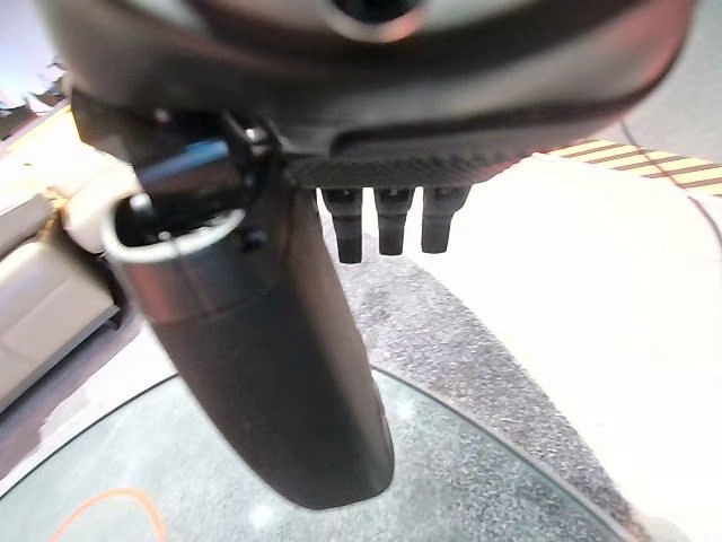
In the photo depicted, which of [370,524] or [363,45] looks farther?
[370,524]

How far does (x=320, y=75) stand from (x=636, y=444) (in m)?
0.463

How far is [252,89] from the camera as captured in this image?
4.5 cm

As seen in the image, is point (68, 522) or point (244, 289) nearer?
point (244, 289)

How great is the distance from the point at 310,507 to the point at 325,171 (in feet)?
0.239

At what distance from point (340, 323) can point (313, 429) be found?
0.071 feet

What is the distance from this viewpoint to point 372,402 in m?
0.084

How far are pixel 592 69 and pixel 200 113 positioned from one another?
0.181 feet

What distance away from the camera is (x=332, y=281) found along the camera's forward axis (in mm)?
73

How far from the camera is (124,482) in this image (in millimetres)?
216

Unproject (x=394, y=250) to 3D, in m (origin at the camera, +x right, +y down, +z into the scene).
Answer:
(0.016, -0.015, 0.154)

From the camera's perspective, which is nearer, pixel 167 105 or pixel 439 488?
pixel 167 105

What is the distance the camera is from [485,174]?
6.7 cm

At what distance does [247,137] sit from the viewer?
5.0 centimetres

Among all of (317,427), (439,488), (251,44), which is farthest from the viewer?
(439,488)

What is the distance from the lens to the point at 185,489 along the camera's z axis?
18.7 centimetres

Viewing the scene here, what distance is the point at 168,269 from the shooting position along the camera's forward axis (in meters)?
0.047

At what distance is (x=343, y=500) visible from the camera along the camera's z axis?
8.1 cm

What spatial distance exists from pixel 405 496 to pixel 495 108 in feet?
0.408

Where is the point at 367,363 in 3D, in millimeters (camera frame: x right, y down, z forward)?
(2, 22, 92)

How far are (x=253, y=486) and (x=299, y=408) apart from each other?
13.4 cm

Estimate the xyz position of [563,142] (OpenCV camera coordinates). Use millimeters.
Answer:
(35, -24, 58)

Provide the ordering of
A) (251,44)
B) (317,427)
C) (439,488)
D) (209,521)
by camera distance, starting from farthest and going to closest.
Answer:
(209,521) → (439,488) → (317,427) → (251,44)
